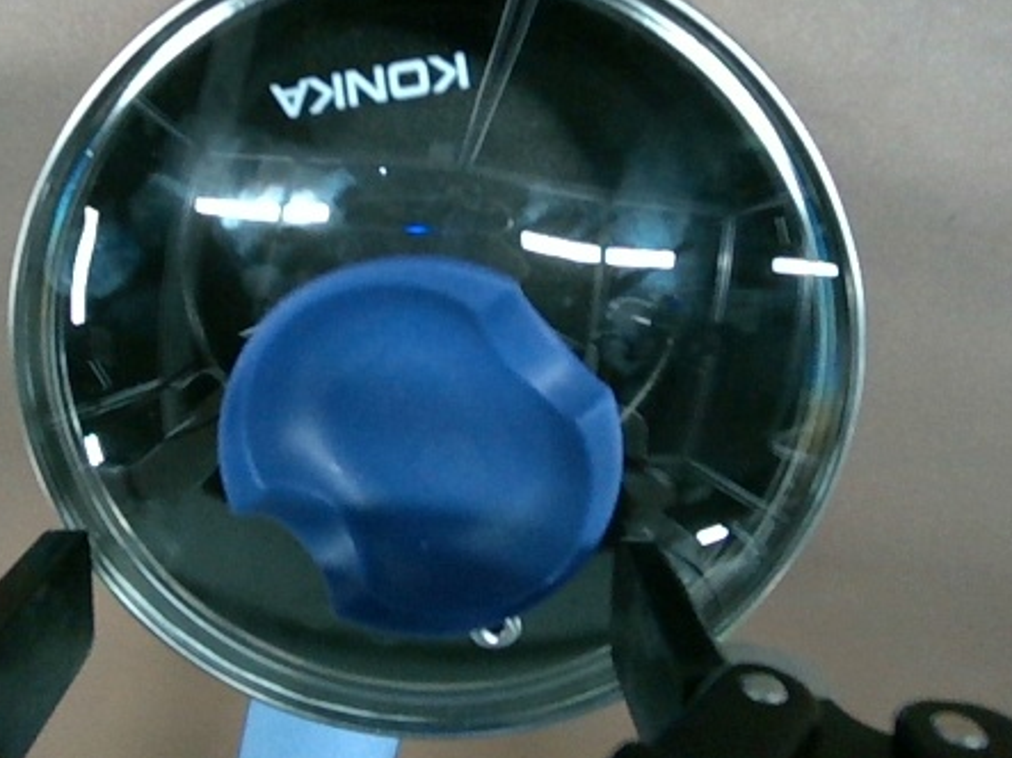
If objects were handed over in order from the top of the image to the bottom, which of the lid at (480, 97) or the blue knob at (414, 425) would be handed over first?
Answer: the lid
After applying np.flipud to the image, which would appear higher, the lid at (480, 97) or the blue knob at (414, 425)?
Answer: the blue knob
